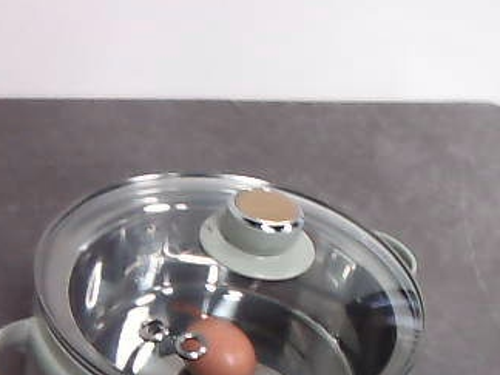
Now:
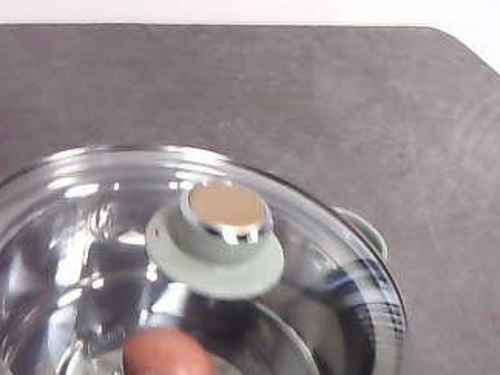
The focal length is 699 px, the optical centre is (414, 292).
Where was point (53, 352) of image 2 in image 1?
[128, 338]
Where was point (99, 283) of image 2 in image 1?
[169, 290]
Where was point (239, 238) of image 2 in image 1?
[275, 228]
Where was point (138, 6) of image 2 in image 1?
[226, 85]
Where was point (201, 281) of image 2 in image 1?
[243, 266]
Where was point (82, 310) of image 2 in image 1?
[154, 310]
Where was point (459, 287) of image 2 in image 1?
[498, 320]
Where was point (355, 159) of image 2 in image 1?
[408, 210]
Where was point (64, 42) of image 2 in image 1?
[162, 113]
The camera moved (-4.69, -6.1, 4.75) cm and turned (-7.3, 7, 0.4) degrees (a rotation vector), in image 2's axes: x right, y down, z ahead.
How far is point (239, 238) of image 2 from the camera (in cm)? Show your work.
Same point in image 1: (275, 228)
Lens distortion: small
Corrected for the turn = (275, 228) rotated by (7.3, -7, -0.4) degrees = (179, 134)
Parallax in y = 134 − 238 = -104 px
Pixels from centre = 134 − 292 = -158 px
Depth = (focal length × move down − pixels from centre × move ahead) / parallax = (699 × (-6.1) − (-158) × 4.75) / (-104) = (-4263.9 − (-750.5)) / (-104) = -3513.4 / (-104) = 33.8 cm
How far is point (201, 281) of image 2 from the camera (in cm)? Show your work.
Same point in image 1: (243, 266)
Lens distortion: small
Corrected for the turn = (243, 266) rotated by (7.3, -7, -0.4) degrees = (146, 175)
Parallax in y = 175 − 281 = -106 px
Pixels from centre = 175 − 292 = -117 px
Depth = (focal length × move down − pixels from centre × move ahead) / parallax = (699 × (-6.1) − (-117) × 4.75) / (-106) = (-4263.9 − (-555.75)) / (-106) = -3708.15 / (-106) = 35.0 cm
